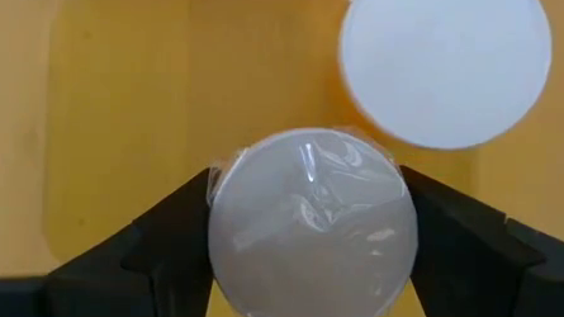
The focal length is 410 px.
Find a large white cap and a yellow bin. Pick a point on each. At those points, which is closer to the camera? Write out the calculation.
Large white cap: pixel (313, 242), depth ≈ 8.2 cm
Yellow bin: pixel (104, 22), depth ≈ 16.2 cm
Compare the depths: 8.2 < 16.2
Closer to the camera: large white cap
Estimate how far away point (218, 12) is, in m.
0.16
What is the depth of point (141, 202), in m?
0.16
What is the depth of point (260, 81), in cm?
15.6
